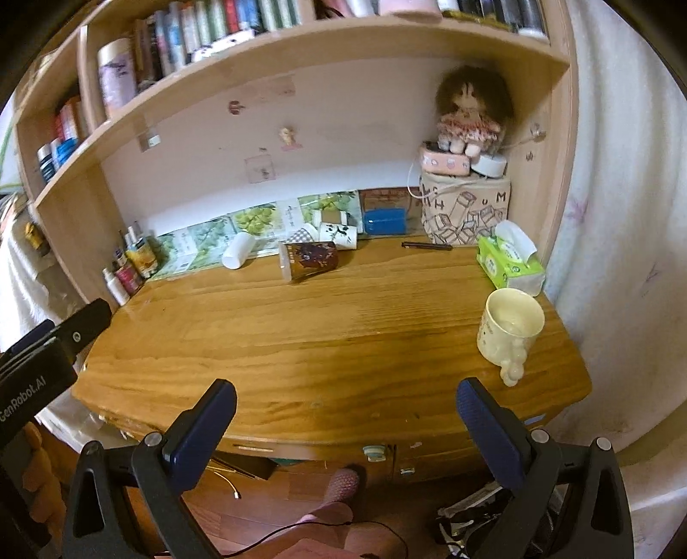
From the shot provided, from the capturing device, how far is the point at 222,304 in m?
0.544

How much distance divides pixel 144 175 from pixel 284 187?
0.458m

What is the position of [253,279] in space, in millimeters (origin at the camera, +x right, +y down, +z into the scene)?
(-218, -56, 592)

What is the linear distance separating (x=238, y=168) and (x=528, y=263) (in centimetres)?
69.2

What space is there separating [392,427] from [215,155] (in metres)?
0.714

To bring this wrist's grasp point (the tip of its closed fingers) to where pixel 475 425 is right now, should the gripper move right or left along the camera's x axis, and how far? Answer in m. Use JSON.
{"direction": "right", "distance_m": 0.050}

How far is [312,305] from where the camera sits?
50.1 cm

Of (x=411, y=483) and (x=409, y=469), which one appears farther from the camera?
(x=411, y=483)

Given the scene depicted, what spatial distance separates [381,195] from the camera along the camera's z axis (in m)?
0.644

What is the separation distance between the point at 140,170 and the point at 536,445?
3.085 feet

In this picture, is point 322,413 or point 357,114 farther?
point 357,114

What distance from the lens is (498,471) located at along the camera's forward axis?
0.219 ft

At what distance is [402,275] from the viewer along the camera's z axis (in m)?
0.527

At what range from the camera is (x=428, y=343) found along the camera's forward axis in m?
0.403

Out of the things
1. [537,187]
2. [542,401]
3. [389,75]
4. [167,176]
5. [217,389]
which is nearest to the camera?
[217,389]

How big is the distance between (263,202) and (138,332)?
1.569ft

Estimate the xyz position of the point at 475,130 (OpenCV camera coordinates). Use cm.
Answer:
(25.7, -34.7, 40.7)

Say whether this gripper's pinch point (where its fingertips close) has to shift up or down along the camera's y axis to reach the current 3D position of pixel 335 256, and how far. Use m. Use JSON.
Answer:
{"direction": "up", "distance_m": 0.132}

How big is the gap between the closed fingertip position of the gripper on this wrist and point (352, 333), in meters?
0.310

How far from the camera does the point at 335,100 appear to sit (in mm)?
475

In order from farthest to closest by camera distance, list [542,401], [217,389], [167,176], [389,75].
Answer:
[167,176] → [389,75] → [542,401] → [217,389]

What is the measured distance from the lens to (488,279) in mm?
487

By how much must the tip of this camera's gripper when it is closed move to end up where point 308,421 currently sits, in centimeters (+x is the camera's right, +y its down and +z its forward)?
(-5.4, 12.4, 20.7)

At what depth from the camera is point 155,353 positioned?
0.461 metres

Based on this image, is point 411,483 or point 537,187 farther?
point 411,483

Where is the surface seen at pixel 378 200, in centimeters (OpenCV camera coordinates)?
(7.8, -26.7, 65.2)

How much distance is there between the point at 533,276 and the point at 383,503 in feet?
2.904
